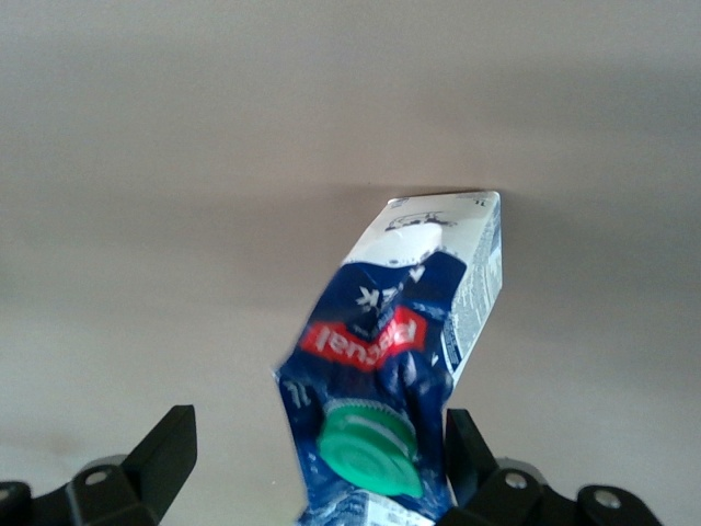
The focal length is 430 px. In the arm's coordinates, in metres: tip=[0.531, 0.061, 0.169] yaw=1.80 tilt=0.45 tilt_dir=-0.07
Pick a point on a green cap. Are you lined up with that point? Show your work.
Green cap: pixel (366, 441)
Going straight down, the gripper lands at: (325, 419)
Error right in the picture: about 0.017 m
Error up in the picture: about 0.013 m, after correcting for the viewing angle (in raw pixels, the point is below the landing spot)
Picture right, in the arm's axes = (cos(yaw), sin(yaw)) = (cos(1.80), sin(1.80)) = (-0.227, 0.974)
Picture up, in the arm's axes = (-sin(yaw), cos(yaw)) = (-0.974, -0.227)
Move = error right * picture right + error up * picture up = 0.017 * (-0.227, 0.974) + 0.013 * (-0.974, -0.227) = (-0.017, 0.014) m
Target = tip + move = (0.531, 0.061) + (-0.017, 0.014) = (0.514, 0.075) m
Length of the move = sqrt((-0.017)^2 + 0.014^2) = 0.022 m
Lined up (within 0.02 m)? 0.022 >= 0.02, so no
